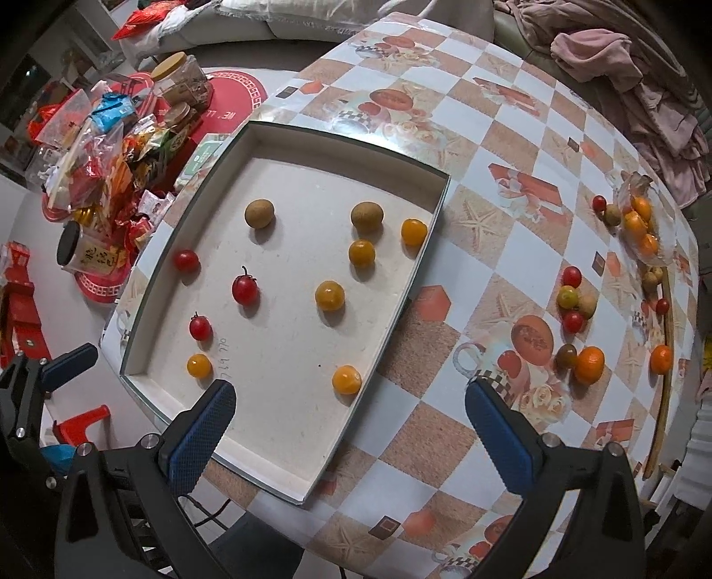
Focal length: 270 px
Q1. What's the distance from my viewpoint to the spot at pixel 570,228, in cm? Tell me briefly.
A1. The camera is 22 centimetres from the spot at pixel 570,228.

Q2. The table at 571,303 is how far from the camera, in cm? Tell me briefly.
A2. Somewhere near 19 centimetres.

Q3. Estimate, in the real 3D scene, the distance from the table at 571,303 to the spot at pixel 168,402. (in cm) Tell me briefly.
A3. About 39 centimetres, straight-line.

